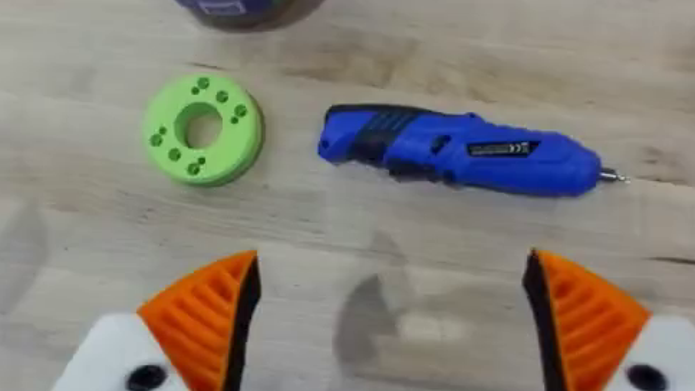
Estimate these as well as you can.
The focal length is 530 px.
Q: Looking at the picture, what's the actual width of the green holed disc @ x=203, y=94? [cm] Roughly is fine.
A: approx. 9 cm
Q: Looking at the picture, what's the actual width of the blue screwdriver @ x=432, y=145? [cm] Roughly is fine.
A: approx. 5 cm
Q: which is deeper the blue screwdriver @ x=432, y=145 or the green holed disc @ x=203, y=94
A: the green holed disc
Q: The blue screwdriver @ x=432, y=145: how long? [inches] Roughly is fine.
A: approx. 8 in
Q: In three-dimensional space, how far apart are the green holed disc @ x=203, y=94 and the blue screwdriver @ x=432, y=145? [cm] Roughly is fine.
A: approx. 19 cm
